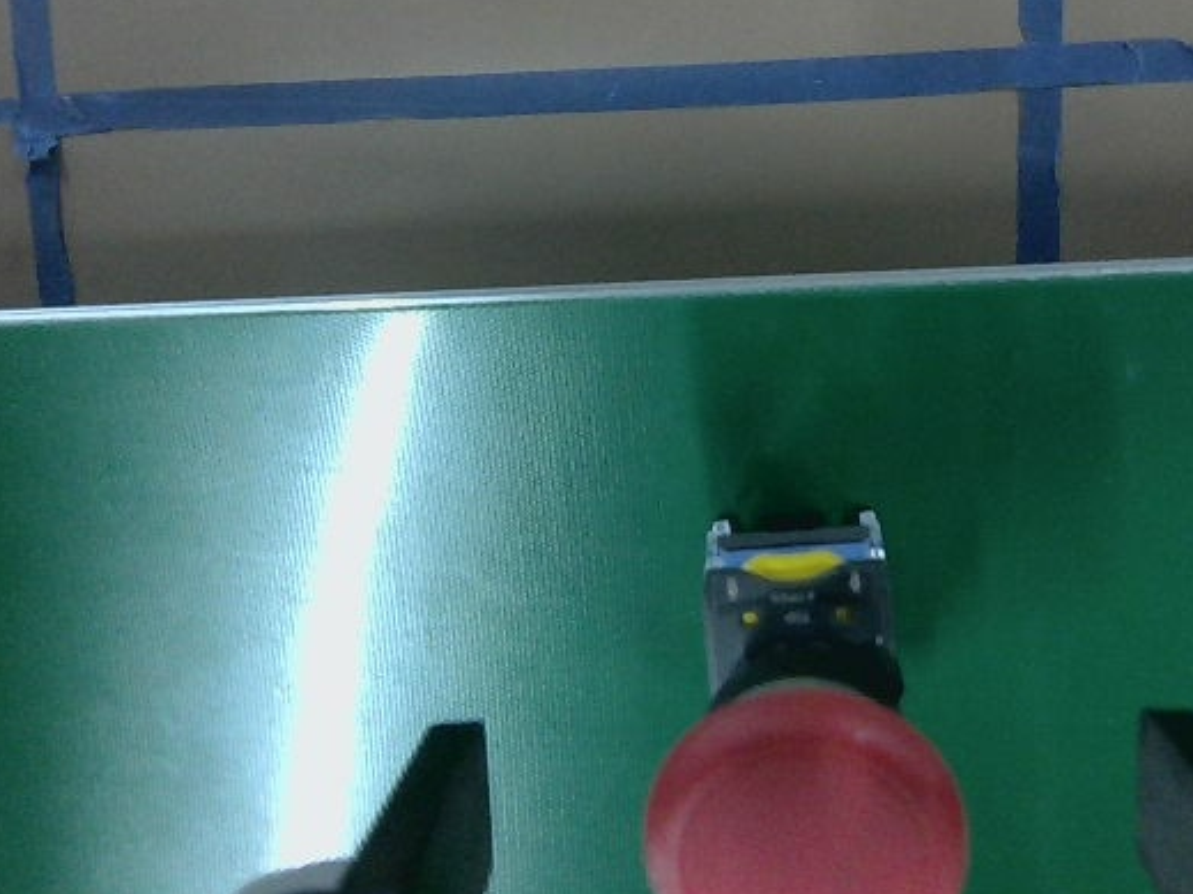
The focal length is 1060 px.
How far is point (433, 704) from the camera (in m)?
0.204
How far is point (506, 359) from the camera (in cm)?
19.4
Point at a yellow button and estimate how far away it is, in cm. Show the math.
Pixel: (775, 566)
Edge pixels: (748, 571), (842, 563)
Size in pixels = √((842 − 748)² + (571 − 563)²) = 94 px
True size ≈ 1.6 cm
Depth = focal length × true size / size in pixels = 1060 × 1.6 / 94 = 18.0 cm
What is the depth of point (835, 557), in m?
0.182
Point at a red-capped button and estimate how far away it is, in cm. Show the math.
Pixel: (801, 796)
Edge pixels: (651, 796), (959, 796)
Size in pixels = 959 − 651 = 308 px
True size ≈ 4.4 cm
Depth = focal length × true size / size in pixels = 1060 × 4.4 / 308 = 15.1 cm
